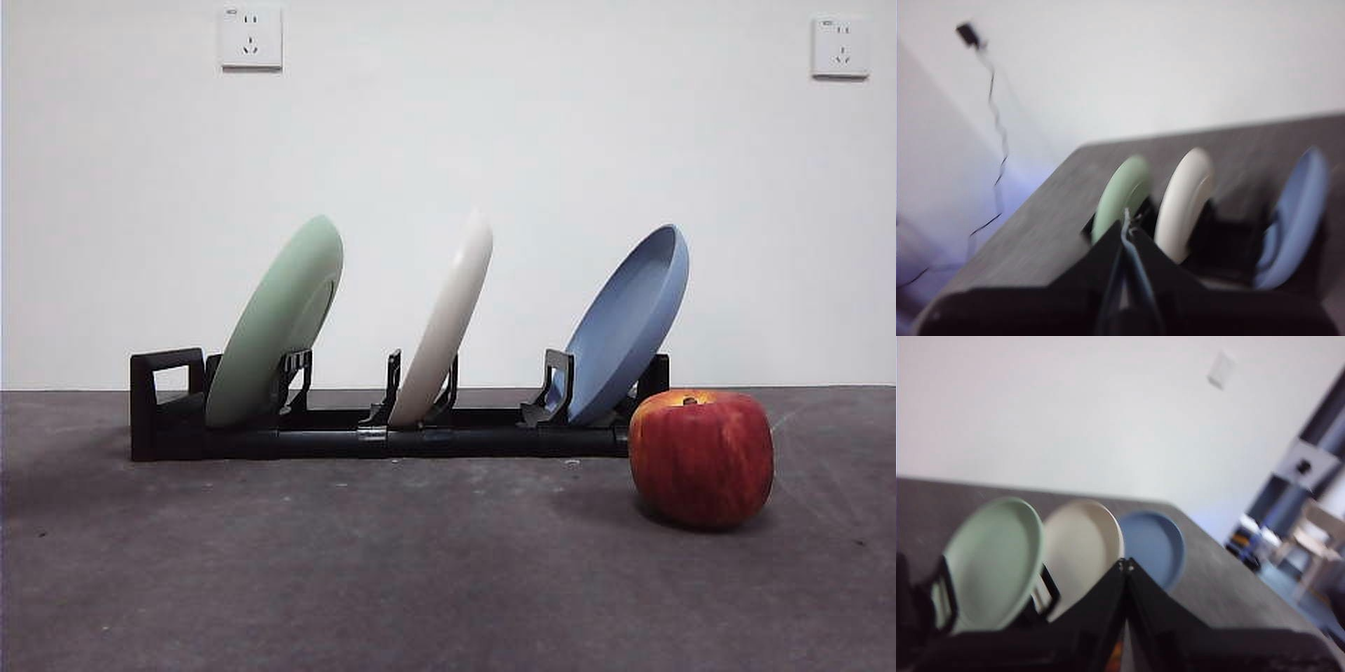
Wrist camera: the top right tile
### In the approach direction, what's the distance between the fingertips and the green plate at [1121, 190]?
The green plate at [1121, 190]: 36.0 centimetres.

